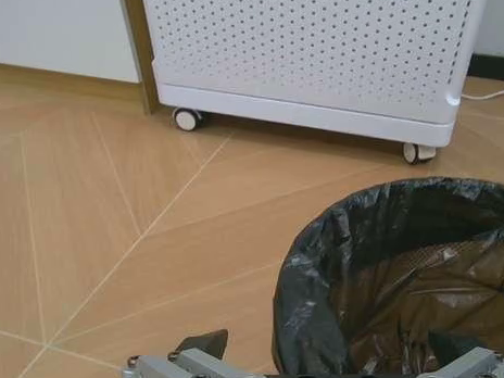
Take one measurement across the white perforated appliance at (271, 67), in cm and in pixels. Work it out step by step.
True size ≈ 55.3 cm
Edge pixels: (154, 67), (467, 67)
Size in pixels = 467 - 154 = 313 px
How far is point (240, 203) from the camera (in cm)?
70.5
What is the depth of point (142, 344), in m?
0.502
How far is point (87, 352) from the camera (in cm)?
49.1
